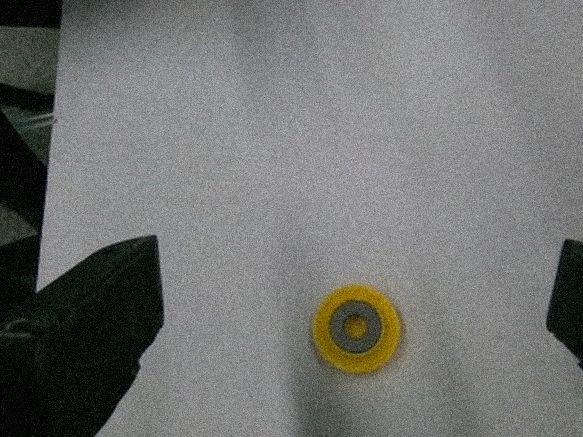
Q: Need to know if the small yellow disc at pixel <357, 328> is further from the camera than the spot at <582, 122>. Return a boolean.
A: false
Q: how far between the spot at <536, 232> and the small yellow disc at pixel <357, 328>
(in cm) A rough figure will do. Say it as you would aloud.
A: eight centimetres
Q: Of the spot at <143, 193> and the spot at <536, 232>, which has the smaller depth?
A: the spot at <536, 232>
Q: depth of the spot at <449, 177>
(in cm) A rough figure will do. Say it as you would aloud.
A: sixteen centimetres
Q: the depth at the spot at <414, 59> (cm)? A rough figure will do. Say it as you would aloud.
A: nineteen centimetres
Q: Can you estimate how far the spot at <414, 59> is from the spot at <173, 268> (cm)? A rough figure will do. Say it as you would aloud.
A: fifteen centimetres
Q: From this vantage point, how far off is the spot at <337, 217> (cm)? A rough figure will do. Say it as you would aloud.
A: sixteen centimetres
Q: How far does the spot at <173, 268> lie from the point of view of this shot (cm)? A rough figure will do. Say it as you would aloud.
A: sixteen centimetres
